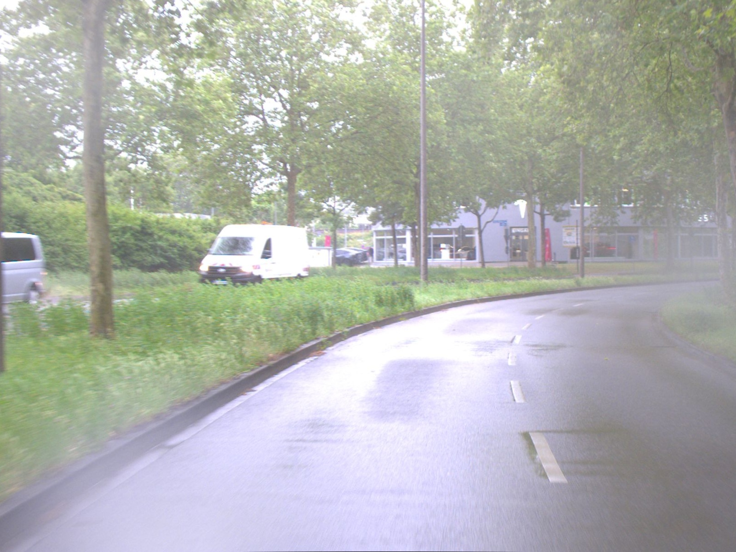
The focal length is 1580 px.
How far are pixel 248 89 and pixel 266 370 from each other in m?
50.1

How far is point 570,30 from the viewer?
30.7 m

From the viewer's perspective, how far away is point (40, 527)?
8.42 metres

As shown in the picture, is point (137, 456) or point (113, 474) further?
point (137, 456)

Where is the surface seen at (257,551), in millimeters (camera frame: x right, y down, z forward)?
(-571, 1414, 8146)

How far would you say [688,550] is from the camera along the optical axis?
8.36 m

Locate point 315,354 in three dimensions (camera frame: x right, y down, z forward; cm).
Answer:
(-75, 112, 2263)

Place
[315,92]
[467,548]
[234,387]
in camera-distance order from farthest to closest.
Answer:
[315,92] → [234,387] → [467,548]

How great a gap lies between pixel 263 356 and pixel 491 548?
11.2m

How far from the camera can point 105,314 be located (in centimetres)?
2397

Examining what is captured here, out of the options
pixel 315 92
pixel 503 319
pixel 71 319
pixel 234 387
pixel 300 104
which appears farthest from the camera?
pixel 300 104

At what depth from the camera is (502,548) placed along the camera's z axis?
27.2 ft

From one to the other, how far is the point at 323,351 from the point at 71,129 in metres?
30.2

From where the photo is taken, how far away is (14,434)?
1039cm

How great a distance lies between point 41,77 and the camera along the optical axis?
5120 cm

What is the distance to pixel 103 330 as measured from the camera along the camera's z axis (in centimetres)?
2046

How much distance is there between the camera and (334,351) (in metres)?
23.7

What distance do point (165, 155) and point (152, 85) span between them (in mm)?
5610

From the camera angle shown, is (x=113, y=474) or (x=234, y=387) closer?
(x=113, y=474)

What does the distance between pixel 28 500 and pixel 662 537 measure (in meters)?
3.50

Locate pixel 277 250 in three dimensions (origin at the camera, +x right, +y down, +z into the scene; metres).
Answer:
(-3.17, -0.87, 55.04)

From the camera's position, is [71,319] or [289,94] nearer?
[71,319]

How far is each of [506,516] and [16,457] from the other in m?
2.99
